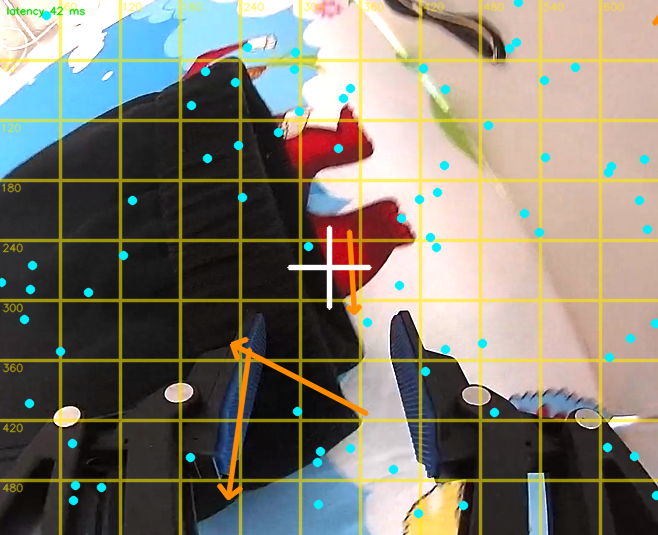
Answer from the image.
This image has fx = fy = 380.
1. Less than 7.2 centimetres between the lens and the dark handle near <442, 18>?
No
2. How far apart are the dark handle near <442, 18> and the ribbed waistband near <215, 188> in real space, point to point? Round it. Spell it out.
Twelve centimetres
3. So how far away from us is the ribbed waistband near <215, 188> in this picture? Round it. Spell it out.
Fifteen centimetres
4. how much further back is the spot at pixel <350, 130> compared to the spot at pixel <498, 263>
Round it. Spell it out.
Four centimetres
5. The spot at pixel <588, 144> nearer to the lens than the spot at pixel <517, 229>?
Yes
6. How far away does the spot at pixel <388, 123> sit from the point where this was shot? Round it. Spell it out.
Twenty centimetres
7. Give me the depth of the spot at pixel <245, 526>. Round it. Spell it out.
Fourteen centimetres
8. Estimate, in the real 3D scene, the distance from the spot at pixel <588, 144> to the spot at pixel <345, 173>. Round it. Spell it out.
Twelve centimetres
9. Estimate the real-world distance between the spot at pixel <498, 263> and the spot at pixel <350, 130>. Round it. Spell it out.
Ten centimetres
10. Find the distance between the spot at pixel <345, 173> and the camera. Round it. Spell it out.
Nineteen centimetres
